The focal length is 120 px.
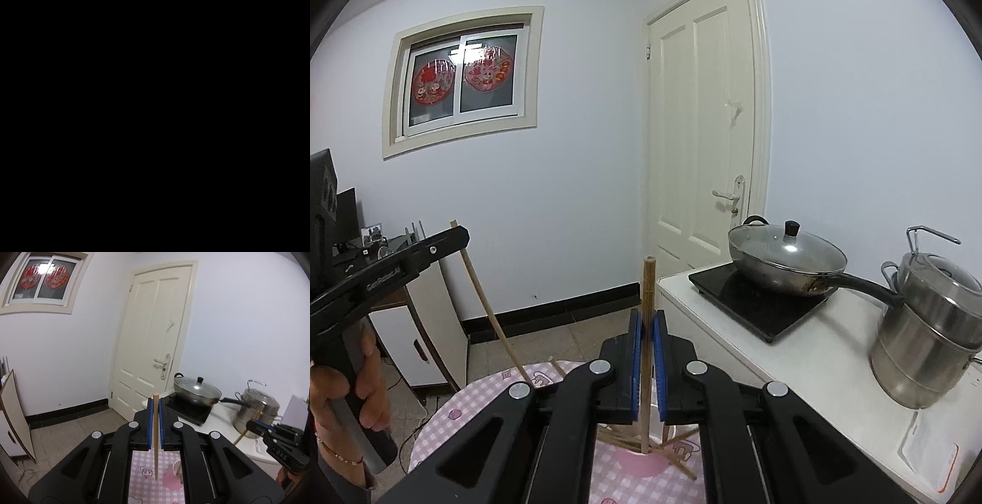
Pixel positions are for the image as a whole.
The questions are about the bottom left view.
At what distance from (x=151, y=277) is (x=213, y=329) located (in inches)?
39.25

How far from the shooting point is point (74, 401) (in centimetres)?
130.7

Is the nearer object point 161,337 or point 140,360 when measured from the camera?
point 161,337

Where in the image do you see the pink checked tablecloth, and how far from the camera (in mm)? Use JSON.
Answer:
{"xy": [139, 463], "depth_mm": 342}

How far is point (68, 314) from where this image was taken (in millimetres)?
936

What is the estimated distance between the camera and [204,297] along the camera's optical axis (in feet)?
2.73

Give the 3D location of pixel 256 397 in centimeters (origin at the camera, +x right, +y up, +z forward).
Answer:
(52.1, -13.6, 44.5)

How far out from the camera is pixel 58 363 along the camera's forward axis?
1.02 meters

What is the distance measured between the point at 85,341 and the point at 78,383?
21.60 inches

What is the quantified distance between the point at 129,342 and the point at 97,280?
94.3 centimetres

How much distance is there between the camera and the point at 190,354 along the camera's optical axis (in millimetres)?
969

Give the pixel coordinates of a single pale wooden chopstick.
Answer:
(156, 438)

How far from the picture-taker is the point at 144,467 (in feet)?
1.08

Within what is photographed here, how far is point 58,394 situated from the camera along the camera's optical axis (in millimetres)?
1089

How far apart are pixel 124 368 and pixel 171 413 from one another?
1449 millimetres

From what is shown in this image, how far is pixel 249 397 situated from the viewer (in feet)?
1.60

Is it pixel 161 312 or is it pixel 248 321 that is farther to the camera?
pixel 161 312

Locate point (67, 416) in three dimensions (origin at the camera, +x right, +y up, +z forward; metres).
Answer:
(-1.164, -0.601, 1.182)

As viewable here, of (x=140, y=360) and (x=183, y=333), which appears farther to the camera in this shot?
(x=140, y=360)
